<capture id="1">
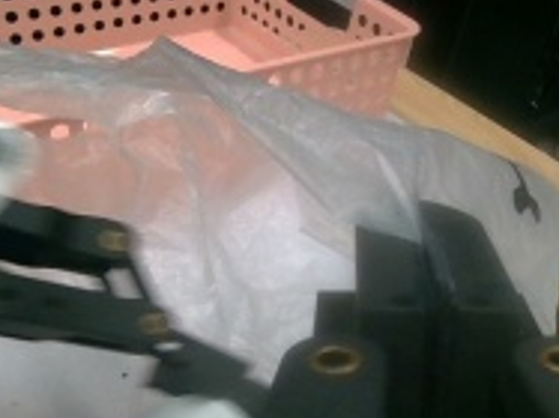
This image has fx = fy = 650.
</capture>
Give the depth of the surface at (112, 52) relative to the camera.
about 20.5 inches
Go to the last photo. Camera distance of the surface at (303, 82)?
about 14.8 inches
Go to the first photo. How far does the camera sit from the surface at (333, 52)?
about 14.8 inches
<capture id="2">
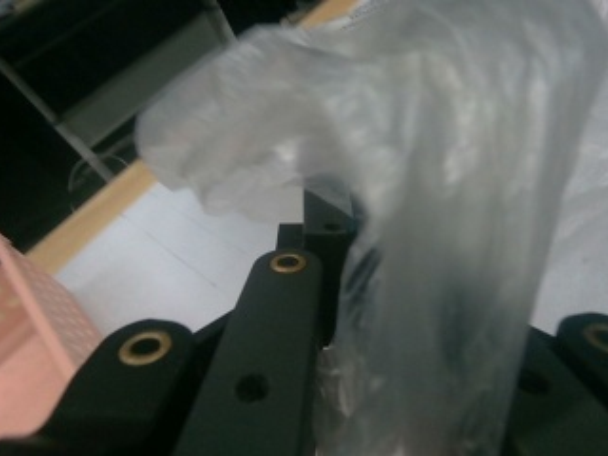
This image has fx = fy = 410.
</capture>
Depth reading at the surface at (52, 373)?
about 11.0 inches
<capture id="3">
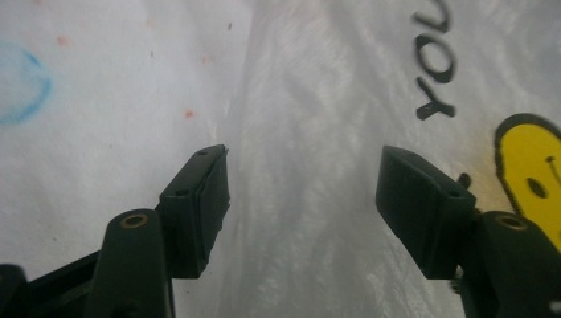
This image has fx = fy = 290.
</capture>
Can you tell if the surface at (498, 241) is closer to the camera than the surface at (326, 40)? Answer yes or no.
yes
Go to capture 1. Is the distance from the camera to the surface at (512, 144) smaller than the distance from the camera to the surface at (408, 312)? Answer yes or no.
no
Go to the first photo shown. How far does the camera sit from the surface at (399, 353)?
about 3.1 inches
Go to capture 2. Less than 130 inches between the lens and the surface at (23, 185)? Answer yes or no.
yes
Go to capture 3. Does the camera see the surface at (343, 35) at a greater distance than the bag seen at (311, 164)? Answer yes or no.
yes
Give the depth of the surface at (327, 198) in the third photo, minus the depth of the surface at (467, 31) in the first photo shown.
-49.3 inches
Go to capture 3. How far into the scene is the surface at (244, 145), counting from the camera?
about 5.5 inches
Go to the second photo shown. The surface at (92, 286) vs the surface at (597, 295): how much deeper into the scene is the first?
about 5.4 inches
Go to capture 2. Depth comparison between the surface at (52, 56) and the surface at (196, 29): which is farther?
the surface at (196, 29)
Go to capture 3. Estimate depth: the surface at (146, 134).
about 5.1 inches
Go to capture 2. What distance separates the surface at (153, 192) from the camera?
about 15.0 inches
